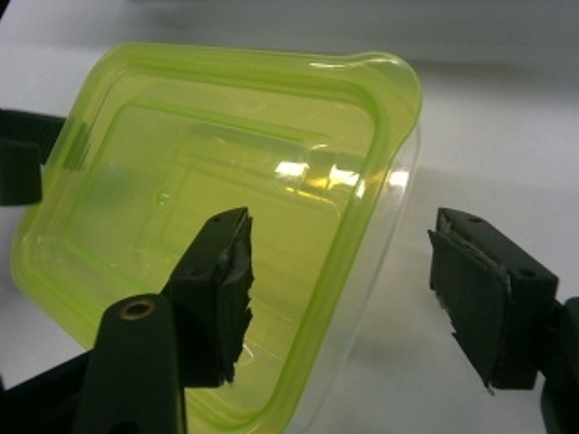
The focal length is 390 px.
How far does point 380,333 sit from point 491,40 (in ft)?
0.377

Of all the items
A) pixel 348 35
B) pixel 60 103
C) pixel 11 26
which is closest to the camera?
pixel 348 35

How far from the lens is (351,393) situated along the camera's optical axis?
0.136 m

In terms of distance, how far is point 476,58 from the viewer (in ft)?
0.469

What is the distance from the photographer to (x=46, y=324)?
23.0cm

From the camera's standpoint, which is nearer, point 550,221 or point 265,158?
point 550,221

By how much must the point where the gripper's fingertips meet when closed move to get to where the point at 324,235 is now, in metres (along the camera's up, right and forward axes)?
(0.000, -0.003, 0.016)

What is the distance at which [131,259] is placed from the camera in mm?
181

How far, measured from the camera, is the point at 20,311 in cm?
24.5

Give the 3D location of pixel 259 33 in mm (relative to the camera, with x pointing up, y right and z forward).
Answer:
(95, -15, 204)

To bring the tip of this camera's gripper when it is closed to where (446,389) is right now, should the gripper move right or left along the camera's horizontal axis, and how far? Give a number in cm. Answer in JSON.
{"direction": "right", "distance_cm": 3.5}

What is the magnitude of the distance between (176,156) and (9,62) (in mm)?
274

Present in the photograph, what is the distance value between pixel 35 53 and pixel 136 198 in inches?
9.24

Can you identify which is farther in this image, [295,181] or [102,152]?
[102,152]

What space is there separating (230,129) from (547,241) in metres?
0.125

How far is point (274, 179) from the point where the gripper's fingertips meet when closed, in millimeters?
50

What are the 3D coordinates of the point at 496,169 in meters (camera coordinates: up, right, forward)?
(0.016, 0.071, 0.130)

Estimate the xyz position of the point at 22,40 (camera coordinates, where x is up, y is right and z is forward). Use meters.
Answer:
(0.151, -0.228, 0.345)

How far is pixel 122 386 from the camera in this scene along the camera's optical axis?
4.9 centimetres

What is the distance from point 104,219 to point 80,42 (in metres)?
0.185

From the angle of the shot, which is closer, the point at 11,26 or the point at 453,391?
the point at 453,391

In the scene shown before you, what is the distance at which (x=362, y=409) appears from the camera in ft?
0.435

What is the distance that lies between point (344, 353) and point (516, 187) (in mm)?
81

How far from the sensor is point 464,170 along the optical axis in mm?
135

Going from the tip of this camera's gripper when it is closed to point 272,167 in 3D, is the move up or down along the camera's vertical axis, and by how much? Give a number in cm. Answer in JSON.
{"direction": "up", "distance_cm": 2.6}

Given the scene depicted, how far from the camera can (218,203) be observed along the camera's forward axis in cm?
16.9

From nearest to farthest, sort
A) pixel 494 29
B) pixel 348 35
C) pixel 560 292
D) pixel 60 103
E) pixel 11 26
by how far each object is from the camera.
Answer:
1. pixel 560 292
2. pixel 494 29
3. pixel 348 35
4. pixel 60 103
5. pixel 11 26
